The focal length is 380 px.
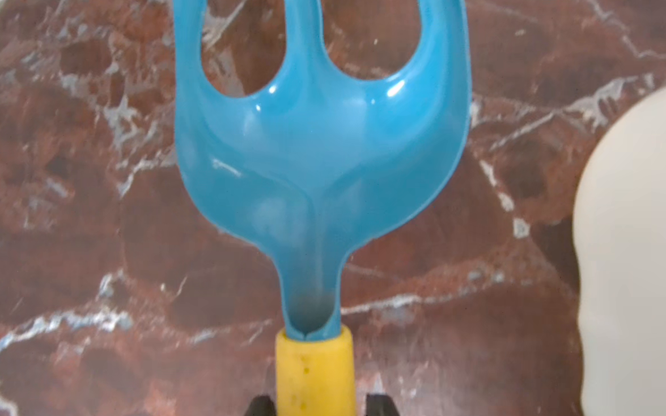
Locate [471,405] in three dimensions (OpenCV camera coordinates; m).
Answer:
(0.047, 0.062, 0.131)

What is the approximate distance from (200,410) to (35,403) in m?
0.063

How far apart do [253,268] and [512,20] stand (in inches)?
4.74

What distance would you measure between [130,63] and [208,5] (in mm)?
35

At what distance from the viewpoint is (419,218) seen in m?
0.132

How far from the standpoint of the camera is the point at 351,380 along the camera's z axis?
0.082 metres

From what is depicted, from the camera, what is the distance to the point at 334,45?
0.435 feet

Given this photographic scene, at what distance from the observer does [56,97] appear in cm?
13.9

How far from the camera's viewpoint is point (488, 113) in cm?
13.1

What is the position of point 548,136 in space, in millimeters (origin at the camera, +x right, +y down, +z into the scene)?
(73, -23, 130)

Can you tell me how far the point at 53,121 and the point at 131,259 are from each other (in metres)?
0.057

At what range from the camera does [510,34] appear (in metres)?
0.131

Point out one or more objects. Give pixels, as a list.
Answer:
- storage box [653,275]
- hand rake [320,145]

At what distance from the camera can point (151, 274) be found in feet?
0.449

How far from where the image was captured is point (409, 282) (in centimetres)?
13.2
